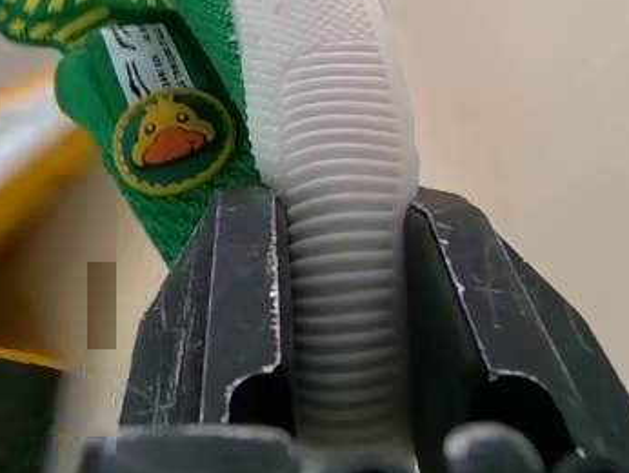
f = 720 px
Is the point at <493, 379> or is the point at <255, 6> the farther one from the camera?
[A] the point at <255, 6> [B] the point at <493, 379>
A
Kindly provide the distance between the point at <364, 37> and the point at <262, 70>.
13 millimetres
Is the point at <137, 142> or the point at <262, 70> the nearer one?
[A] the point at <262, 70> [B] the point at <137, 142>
A
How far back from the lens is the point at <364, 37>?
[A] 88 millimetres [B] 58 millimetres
A
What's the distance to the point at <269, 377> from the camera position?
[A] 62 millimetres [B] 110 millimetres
A
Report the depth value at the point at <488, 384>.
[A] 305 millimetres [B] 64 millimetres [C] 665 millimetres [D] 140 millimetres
B
